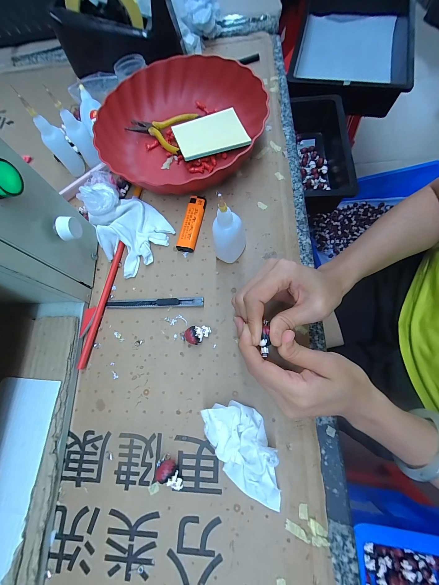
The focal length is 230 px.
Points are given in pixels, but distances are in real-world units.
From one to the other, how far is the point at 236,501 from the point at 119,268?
0.291 m

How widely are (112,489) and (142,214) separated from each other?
32.1cm

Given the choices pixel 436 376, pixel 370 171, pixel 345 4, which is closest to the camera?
pixel 436 376

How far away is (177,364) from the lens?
269mm

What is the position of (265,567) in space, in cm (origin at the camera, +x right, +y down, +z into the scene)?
(4.1, 24.2, 20.7)

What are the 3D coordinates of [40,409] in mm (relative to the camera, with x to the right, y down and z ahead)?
(-192, 126, 252)

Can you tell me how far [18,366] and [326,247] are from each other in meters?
1.131

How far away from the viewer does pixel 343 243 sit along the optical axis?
1.080 metres

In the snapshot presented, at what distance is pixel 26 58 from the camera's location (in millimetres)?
537

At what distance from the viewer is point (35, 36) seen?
0.530 m

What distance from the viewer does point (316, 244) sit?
108.9 cm

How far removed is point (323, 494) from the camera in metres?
0.220

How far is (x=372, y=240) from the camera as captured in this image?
0.281m

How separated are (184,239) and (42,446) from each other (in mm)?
273

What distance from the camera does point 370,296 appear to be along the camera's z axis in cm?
38.5

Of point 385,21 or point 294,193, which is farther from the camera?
point 385,21

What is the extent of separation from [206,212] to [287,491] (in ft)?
1.076

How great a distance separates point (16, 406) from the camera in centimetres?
25.6

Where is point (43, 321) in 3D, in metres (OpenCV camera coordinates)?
(-0.214, 0.036, 0.286)

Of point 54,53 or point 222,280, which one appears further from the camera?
point 54,53

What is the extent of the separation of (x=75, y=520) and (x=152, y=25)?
26.86 inches

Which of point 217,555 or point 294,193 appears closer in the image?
point 217,555

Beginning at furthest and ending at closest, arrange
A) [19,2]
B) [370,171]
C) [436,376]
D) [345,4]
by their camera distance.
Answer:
1. [370,171]
2. [345,4]
3. [19,2]
4. [436,376]
